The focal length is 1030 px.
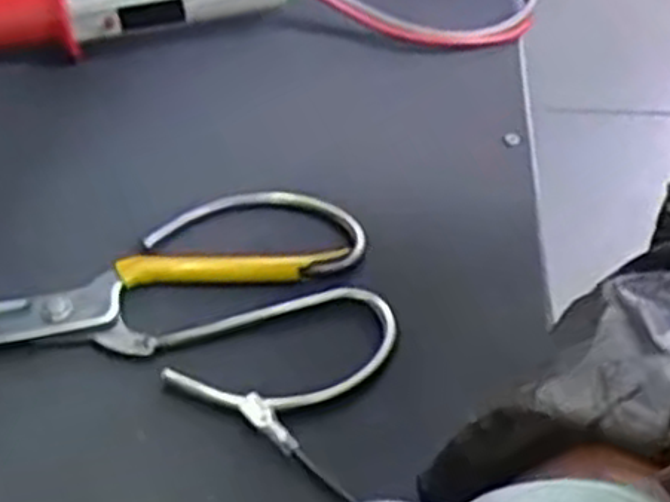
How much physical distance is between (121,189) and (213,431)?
16.6cm

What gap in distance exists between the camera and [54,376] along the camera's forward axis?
1.211ft

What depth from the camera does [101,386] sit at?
36.9cm

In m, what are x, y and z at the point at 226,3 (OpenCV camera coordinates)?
(-0.053, -0.120, 0.502)

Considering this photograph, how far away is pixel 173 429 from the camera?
1.186 ft

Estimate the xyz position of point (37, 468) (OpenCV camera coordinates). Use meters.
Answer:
(-0.101, 0.074, 0.340)

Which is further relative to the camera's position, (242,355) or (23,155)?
(23,155)

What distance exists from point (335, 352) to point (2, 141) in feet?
0.654

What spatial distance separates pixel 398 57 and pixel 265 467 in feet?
0.801

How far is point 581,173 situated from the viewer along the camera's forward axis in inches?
62.03

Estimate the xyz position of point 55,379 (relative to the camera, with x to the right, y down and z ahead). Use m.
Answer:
(-0.102, 0.047, 0.368)

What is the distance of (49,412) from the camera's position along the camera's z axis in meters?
0.359

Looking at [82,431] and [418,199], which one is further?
[418,199]

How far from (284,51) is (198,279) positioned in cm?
15.2

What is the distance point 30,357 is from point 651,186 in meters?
1.385

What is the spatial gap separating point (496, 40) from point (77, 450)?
30.6 cm

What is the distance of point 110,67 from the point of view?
49.9 cm

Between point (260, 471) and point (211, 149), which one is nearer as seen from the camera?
point (260, 471)

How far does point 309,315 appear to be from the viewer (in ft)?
1.308

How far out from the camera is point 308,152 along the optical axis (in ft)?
1.695

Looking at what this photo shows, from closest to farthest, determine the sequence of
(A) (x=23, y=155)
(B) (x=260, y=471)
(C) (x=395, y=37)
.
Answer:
(B) (x=260, y=471) → (A) (x=23, y=155) → (C) (x=395, y=37)

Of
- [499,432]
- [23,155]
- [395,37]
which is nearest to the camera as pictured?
[499,432]

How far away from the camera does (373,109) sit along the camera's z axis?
1.699 ft
